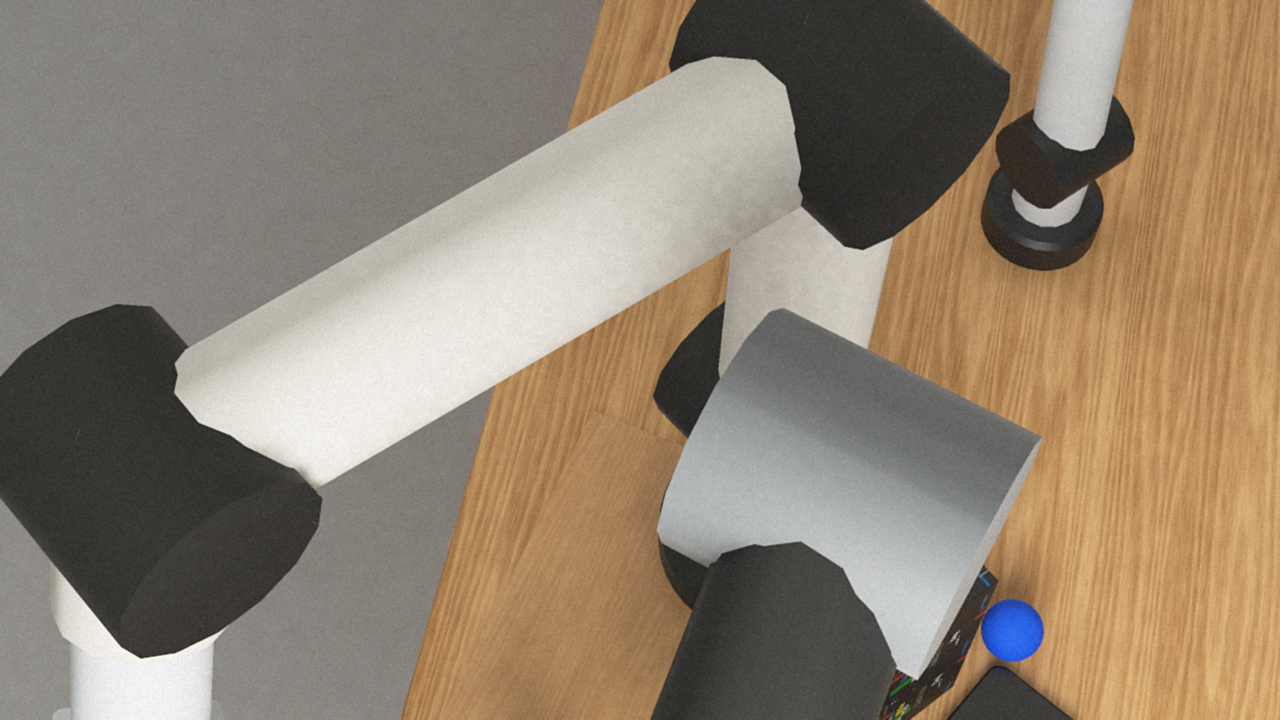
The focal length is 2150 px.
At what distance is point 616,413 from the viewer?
1.468 metres

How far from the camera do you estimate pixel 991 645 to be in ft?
4.486

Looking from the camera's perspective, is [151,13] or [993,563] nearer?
[993,563]

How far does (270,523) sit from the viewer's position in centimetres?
90.8

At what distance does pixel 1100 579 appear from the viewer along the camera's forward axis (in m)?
1.417

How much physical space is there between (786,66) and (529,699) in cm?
57.7

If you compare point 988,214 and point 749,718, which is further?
point 988,214

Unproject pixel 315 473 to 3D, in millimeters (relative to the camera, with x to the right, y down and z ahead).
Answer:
(-138, 48, 917)

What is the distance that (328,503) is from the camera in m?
2.330

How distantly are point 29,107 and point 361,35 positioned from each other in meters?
0.405

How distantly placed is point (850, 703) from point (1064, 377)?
0.784 m

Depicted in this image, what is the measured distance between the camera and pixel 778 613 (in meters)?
0.741

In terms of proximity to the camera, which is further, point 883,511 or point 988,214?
point 988,214

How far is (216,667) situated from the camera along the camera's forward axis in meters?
2.238

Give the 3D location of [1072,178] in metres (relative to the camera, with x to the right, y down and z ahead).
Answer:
(0.288, -0.121, 1.429)

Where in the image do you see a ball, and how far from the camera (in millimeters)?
(1012, 630), 1358 millimeters

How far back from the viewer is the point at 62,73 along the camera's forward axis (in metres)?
2.594

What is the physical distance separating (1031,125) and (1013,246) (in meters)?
0.110
